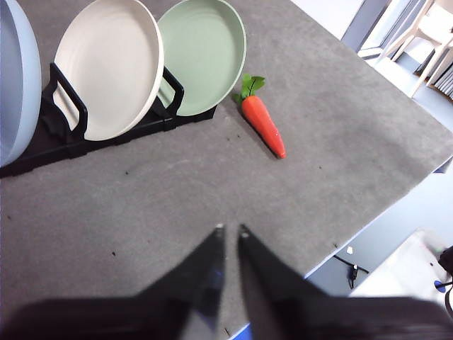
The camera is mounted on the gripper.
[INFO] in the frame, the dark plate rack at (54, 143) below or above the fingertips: Above.
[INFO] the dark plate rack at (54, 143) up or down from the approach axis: Down.
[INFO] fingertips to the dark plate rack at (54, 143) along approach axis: 0.300 metres.
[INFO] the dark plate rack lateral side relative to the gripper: Left.
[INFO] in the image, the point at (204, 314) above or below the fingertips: Below.
